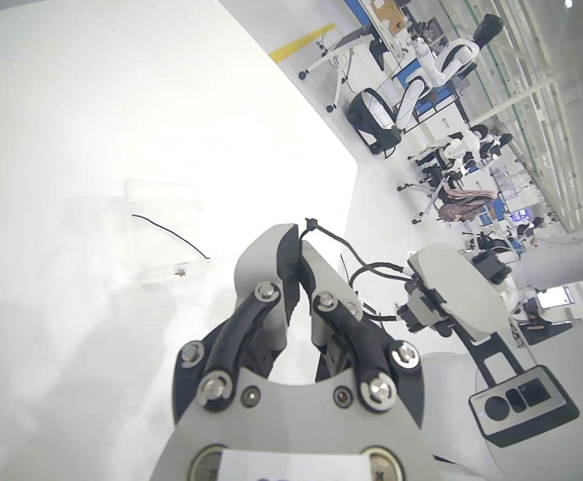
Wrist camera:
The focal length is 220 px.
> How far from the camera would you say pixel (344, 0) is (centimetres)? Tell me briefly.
The depth of pixel (344, 0) is 356.7 centimetres.
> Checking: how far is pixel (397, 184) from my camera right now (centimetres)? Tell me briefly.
From the lens, pixel (397, 184) is about 281.6 centimetres away.
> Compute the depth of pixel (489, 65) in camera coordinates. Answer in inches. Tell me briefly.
The camera is separated from pixel (489, 65) by 140.4 inches.
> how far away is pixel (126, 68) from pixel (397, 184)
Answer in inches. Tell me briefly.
Pixel (397, 184) and pixel (126, 68) are 119.6 inches apart.
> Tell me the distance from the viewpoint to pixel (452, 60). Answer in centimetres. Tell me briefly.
In camera coordinates, pixel (452, 60) has a depth of 171.6 centimetres.
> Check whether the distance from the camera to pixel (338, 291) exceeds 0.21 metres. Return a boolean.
False
